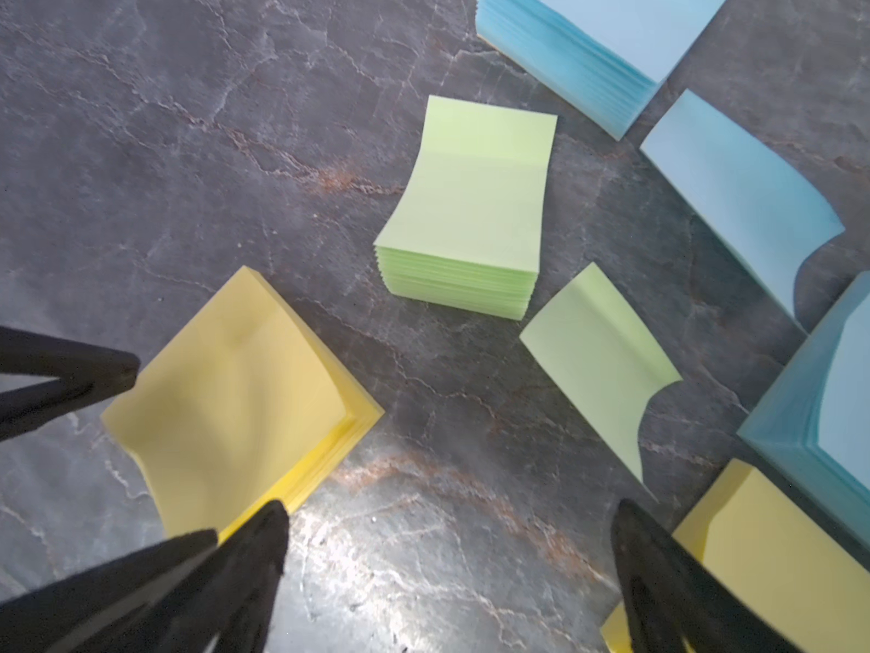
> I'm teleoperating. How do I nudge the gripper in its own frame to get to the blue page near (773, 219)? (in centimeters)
From the current fingertip position, the blue page near (773, 219) is reached by moving 12.2 cm to the right, 5.6 cm up and 7.7 cm forward.
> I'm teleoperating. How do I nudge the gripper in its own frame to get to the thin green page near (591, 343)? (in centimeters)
From the current fingertip position, the thin green page near (591, 343) is reached by moving 5.5 cm to the right, 1.5 cm up and 6.1 cm forward.
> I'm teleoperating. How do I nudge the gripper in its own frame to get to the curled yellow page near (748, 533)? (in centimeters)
From the current fingertip position, the curled yellow page near (748, 533) is reached by moving 10.0 cm to the right, 2.7 cm down and 1.7 cm forward.
